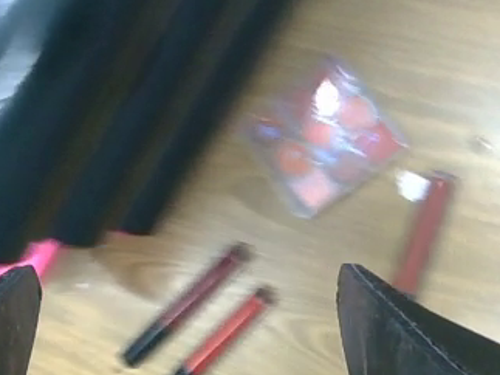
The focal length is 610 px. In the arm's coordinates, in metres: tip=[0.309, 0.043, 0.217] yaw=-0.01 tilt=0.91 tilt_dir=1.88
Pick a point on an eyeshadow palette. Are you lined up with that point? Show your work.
Eyeshadow palette: pixel (324, 140)
Going straight down, the gripper lands at: (334, 226)
Gap right in the picture: about -0.004 m
Gap up in the picture: about 0.048 m
Picture right, in the arm's axes = (cos(yaw), sin(yaw)) = (cos(-0.01), sin(-0.01)) = (1.000, -0.010)
Picture up, in the arm's axes = (-sin(yaw), cos(yaw)) = (0.010, 1.000)
Move = gap right * picture right + gap up * picture up = -0.004 * (1.000, -0.010) + 0.048 * (0.010, 1.000) = (-0.004, 0.048) m
Target = tip + move = (0.309, 0.043) + (-0.004, 0.048) = (0.305, 0.091) m
Distance to move = sqrt((-0.004)^2 + 0.048^2) = 0.048 m
Lined up (within 0.02 m)? 0.048 >= 0.02, so no
